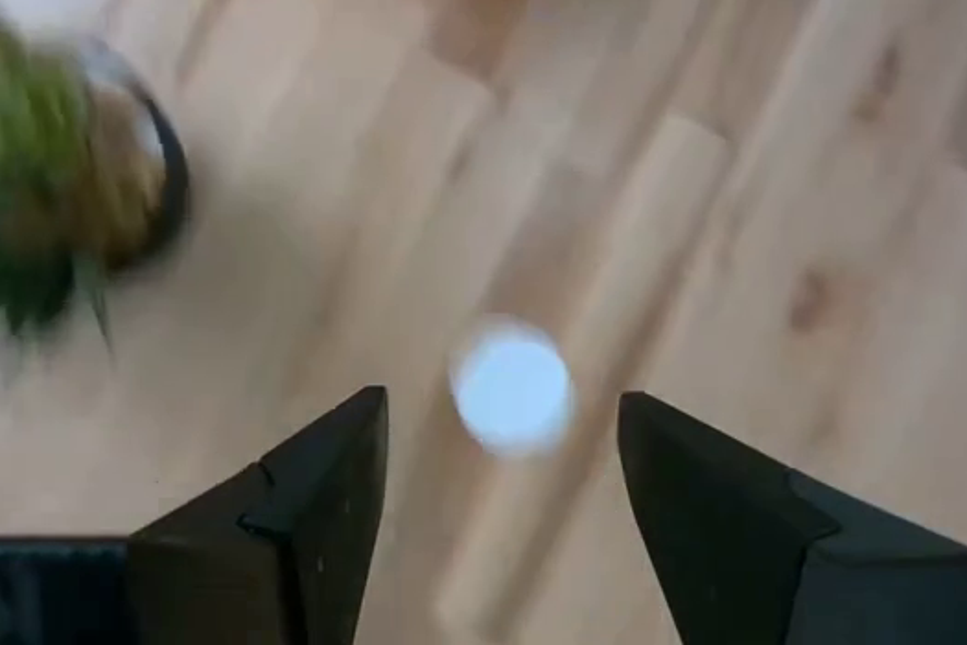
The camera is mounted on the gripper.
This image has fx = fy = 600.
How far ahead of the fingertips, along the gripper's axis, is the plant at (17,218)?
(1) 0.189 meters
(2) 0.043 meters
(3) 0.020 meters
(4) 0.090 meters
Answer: 4
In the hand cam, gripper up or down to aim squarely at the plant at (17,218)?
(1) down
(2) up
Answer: 2
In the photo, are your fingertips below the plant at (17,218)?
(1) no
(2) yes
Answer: 2
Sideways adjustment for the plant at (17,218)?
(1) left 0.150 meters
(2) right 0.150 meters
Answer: 1
